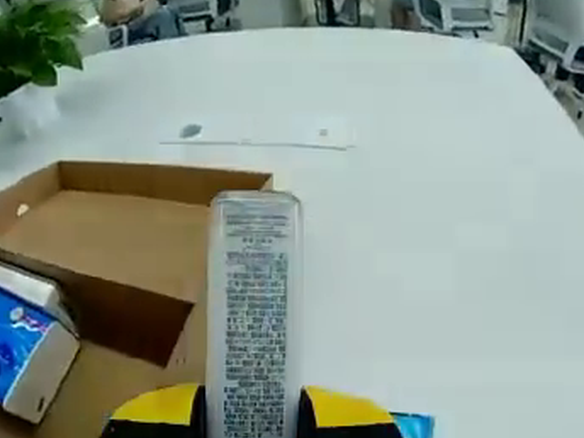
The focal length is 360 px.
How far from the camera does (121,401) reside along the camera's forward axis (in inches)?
10.05

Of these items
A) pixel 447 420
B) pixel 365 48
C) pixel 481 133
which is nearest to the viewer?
pixel 447 420

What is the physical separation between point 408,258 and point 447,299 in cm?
5.9

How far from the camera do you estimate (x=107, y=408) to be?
0.250m

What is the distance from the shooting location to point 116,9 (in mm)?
2587

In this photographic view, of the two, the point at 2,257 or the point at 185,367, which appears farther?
the point at 2,257

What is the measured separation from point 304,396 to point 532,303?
1.029 feet

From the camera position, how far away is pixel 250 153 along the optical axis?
0.496 meters

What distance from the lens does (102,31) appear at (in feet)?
8.389

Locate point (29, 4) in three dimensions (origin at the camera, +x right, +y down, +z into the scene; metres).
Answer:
(-0.541, -0.480, 0.513)

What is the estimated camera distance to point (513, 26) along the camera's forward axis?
263.4cm

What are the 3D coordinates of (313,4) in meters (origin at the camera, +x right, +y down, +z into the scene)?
(0.247, -1.882, 2.752)

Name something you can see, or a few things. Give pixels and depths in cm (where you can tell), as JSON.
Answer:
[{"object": "blue pack", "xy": [7, 342], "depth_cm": 23.0}, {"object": "potted plant", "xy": [16, 53], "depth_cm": 51.3}, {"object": "table", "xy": [449, 240], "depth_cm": 36.1}, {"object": "white tube", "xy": [253, 325], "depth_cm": 9.8}, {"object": "box", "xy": [126, 240], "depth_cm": 30.2}, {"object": "blue-and-white wipes pack", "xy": [411, 435]}]

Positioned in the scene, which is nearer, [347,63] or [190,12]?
[347,63]

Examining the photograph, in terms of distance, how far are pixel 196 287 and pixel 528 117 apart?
0.630 meters

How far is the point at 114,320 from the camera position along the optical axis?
283 mm

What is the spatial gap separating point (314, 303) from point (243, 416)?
23.5 cm

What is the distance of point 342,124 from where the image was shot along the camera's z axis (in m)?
0.531
